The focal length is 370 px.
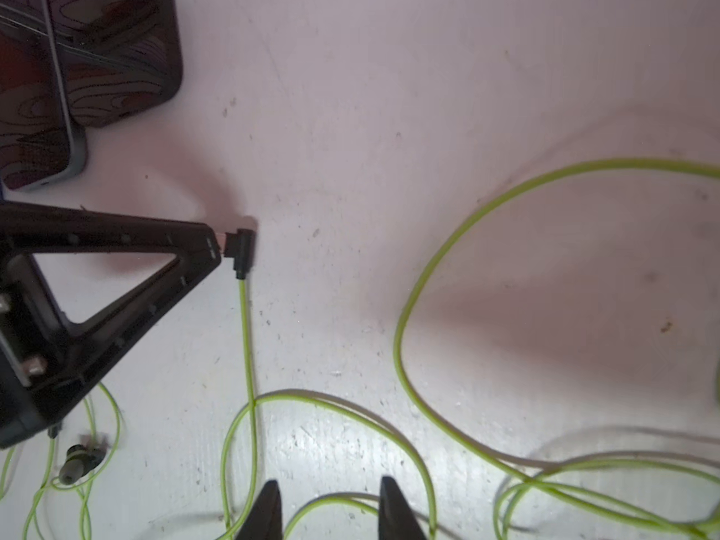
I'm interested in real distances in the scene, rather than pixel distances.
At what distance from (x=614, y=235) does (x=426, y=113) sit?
0.068 meters

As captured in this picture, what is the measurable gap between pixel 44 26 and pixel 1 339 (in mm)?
170

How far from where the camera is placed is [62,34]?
0.181 meters

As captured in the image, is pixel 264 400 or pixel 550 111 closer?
pixel 550 111

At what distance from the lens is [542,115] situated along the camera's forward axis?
121 mm

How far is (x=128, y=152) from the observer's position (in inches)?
7.11

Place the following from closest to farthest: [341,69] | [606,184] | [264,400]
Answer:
1. [606,184]
2. [341,69]
3. [264,400]

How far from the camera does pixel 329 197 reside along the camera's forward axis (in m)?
0.146

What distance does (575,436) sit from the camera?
0.410ft

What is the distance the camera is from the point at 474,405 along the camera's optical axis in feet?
0.444

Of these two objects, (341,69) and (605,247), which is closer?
(605,247)

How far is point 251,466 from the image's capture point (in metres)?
0.171

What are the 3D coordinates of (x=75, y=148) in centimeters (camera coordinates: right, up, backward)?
(-14.9, 5.9, -18.5)

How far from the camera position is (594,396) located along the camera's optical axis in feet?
0.402

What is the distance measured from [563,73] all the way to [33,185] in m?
0.262

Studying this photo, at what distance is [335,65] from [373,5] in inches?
0.85

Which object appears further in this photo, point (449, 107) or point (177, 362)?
point (177, 362)

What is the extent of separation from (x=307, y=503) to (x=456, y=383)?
8.8cm

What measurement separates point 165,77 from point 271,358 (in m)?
0.125

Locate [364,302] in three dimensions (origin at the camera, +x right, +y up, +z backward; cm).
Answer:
(0.1, -1.2, -14.5)

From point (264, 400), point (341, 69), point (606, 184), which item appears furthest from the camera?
point (264, 400)

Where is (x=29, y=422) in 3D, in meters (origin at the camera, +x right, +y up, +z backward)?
(-0.104, -0.045, -0.106)

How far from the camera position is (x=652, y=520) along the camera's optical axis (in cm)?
11.9
